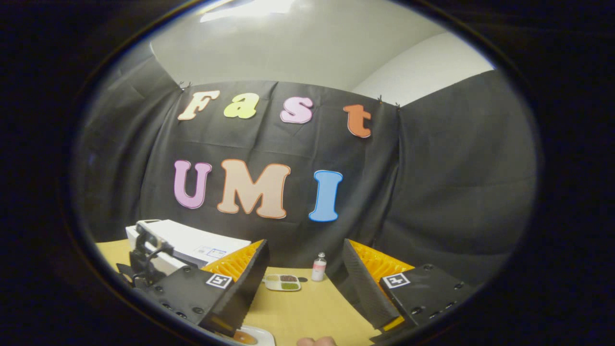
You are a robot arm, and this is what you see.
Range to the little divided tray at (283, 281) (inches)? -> 21.8 inches
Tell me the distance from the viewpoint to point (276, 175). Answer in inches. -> 32.0 inches
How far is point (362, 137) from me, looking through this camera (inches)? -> 35.8 inches
